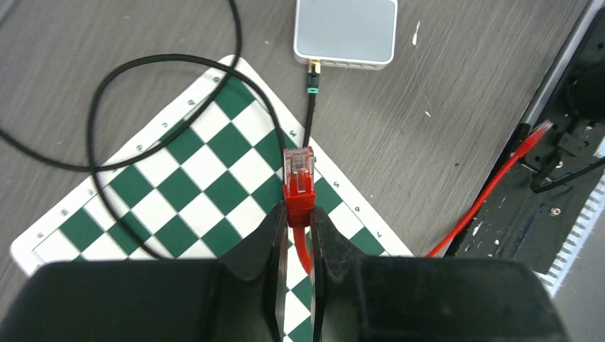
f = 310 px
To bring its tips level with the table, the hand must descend 19cm.
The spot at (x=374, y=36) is 2cm above the table.
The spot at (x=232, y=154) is 0cm above the table.
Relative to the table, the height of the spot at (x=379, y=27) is 2cm.
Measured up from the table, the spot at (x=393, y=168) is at 0cm.
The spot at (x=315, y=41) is 2cm above the table.
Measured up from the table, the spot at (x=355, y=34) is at 2cm.
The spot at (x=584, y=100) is 3cm above the table.
